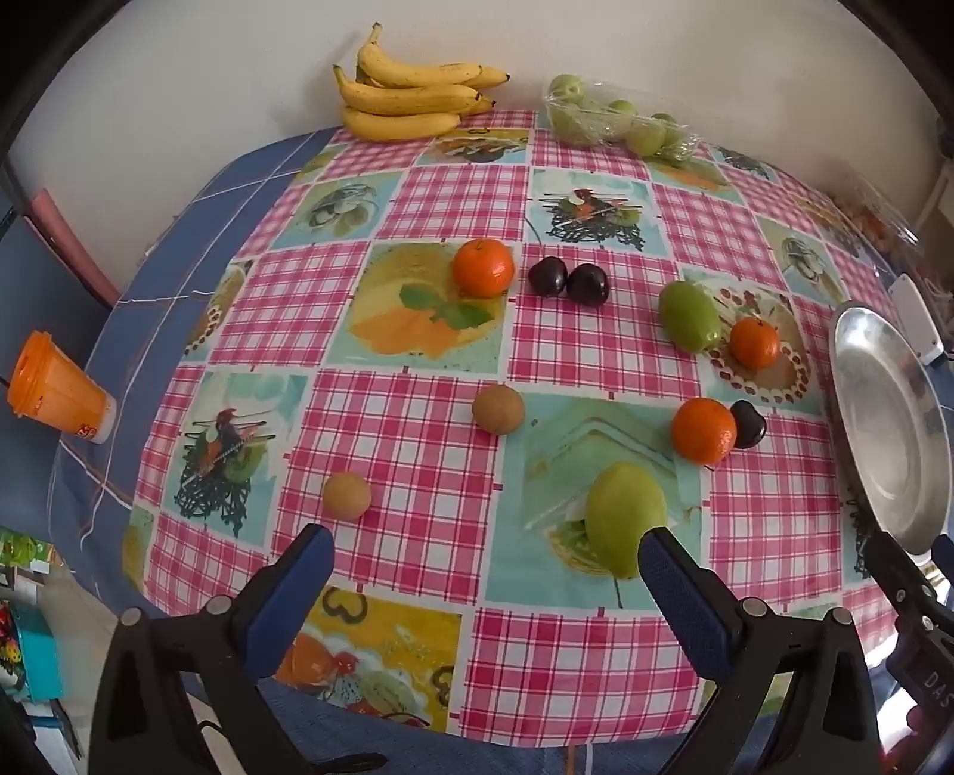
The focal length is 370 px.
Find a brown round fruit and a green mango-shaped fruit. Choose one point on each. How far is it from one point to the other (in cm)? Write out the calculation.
Brown round fruit: at (498, 405), depth: about 18.3 cm
Green mango-shaped fruit: at (624, 501), depth: about 14.6 cm
Difference in the image plane: about 6.8 cm
Depth difference = 18.3 - 14.6 = 3.7 cm
Straight-line distance = sqrt(difference in the image plane^2 + depth difference^2) = sqrt(6.8^2 + 3.7^2) = 7.7 cm
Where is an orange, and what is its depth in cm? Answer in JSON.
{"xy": [703, 426], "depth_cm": 16.0}
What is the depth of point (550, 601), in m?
0.160
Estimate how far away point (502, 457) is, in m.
0.192
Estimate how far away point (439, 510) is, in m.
0.183
